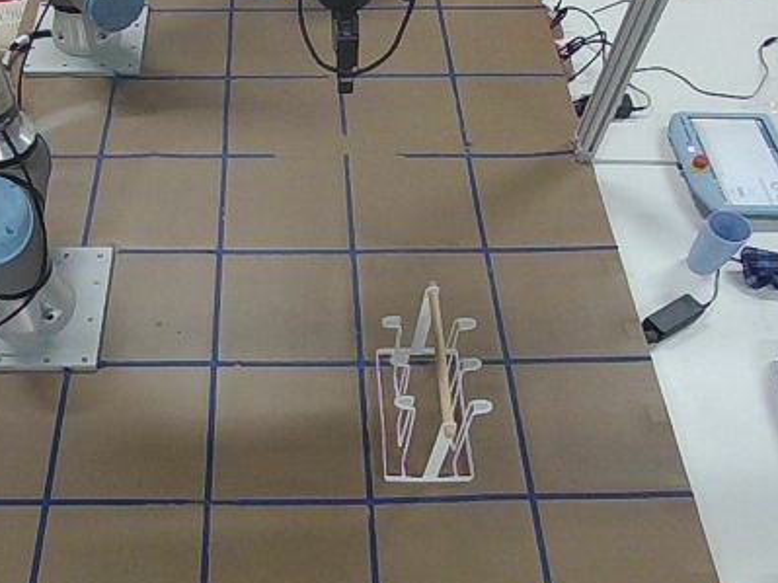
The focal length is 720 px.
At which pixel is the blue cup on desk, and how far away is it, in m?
(724, 233), 1.309 m
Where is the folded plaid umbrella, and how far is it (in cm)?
(767, 270), 132.6 cm
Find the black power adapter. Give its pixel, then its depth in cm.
(658, 326), 128.4 cm
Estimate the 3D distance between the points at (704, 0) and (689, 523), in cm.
146.2
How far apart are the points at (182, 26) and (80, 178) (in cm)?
50.8
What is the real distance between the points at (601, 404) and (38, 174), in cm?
95.3
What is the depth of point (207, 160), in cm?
141.2
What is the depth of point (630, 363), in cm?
117.6
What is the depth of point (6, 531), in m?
1.04
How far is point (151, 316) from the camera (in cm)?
122.7
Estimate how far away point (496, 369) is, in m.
1.17
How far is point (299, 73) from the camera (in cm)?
155.3
